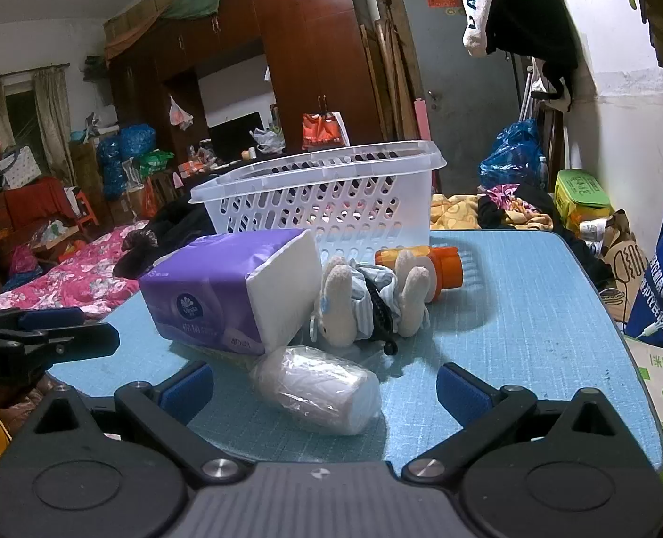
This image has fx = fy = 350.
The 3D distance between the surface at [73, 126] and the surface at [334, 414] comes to 418.5 cm.
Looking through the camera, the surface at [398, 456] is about 18.0 cm away.
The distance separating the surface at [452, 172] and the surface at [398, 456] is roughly 274.5 cm.
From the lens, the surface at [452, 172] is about 261.6 cm away.
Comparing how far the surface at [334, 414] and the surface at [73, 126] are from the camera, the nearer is the surface at [334, 414].
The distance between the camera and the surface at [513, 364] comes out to 22.6 cm.
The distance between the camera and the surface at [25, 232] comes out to 210.8 cm.
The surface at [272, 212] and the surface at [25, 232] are 305.5 cm apart.
